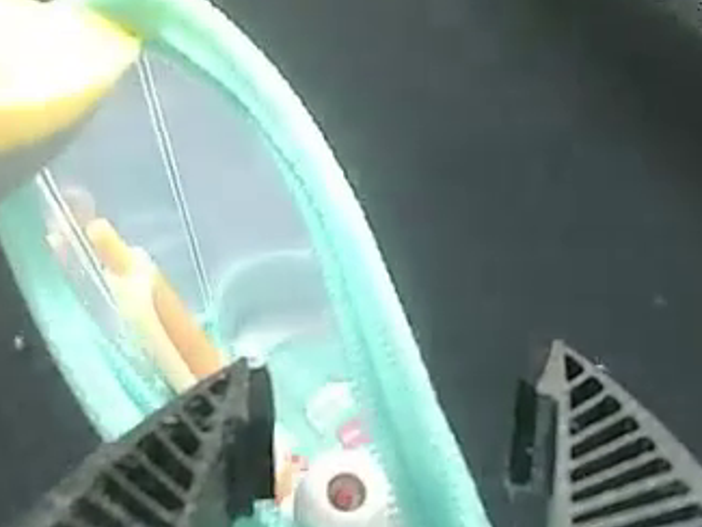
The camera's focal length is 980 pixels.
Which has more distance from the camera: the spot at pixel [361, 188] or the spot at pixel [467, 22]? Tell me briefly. The spot at pixel [467, 22] sits farther back.
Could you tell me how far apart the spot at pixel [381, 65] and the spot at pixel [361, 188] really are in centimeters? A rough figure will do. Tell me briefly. Close to 8 centimeters.
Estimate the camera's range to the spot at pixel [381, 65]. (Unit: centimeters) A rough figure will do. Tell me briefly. About 45 centimeters from the camera.
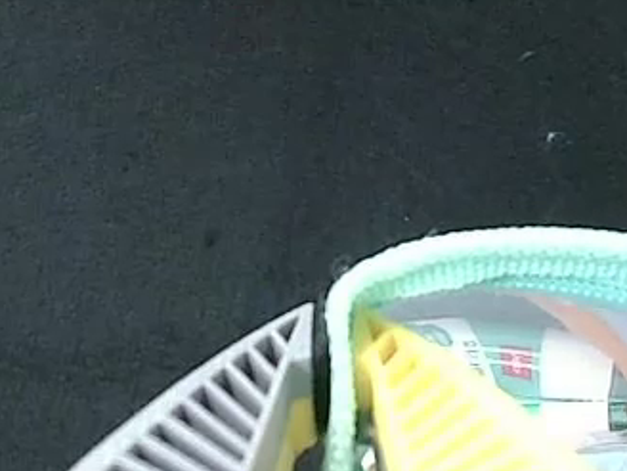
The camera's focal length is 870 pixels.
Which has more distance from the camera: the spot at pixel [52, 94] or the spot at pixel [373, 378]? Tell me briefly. The spot at pixel [52, 94] sits farther back.
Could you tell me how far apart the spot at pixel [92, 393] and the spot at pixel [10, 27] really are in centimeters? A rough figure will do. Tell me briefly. Close to 19 centimeters.
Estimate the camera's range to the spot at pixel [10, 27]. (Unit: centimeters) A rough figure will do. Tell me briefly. About 43 centimeters from the camera.
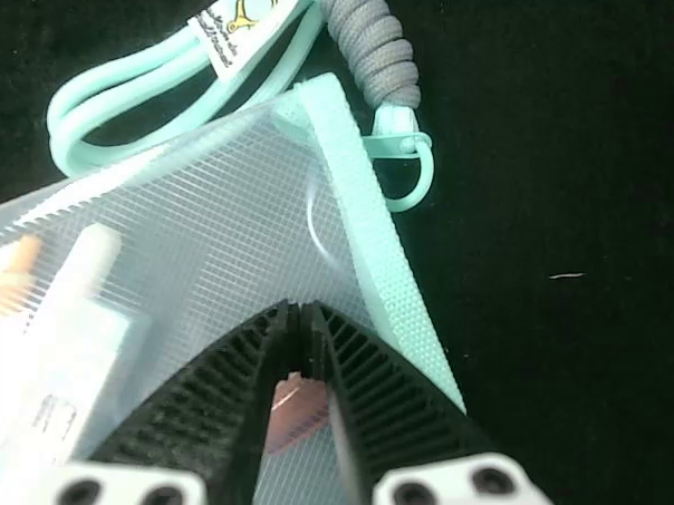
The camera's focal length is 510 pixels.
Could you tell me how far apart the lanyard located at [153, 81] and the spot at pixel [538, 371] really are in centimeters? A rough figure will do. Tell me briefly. Close to 13 centimeters.
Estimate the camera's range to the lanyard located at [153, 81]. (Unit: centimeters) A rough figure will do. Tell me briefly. About 14 centimeters from the camera.
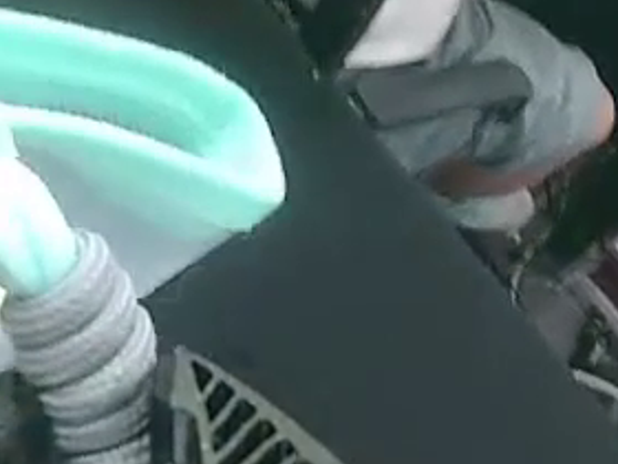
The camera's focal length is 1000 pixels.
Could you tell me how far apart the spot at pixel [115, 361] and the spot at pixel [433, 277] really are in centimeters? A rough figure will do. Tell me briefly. Close to 38 centimeters.
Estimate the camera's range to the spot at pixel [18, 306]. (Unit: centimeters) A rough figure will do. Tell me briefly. About 11 centimeters from the camera.
